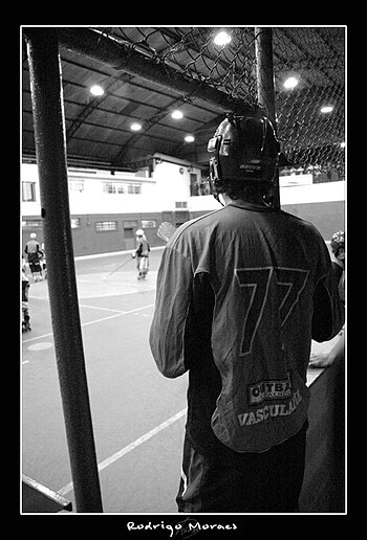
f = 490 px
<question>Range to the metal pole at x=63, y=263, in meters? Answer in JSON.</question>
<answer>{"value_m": 1.368}</answer>
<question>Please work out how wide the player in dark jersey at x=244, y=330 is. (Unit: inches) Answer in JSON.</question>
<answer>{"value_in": 21.6}</answer>
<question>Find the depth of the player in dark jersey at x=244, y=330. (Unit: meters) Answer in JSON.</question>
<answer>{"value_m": 1.377}</answer>
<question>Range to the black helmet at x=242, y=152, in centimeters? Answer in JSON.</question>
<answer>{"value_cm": 146.2}</answer>
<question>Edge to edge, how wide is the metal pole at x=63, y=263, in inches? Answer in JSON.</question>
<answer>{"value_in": 2.3}</answer>
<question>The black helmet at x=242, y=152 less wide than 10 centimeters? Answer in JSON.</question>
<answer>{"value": false}</answer>
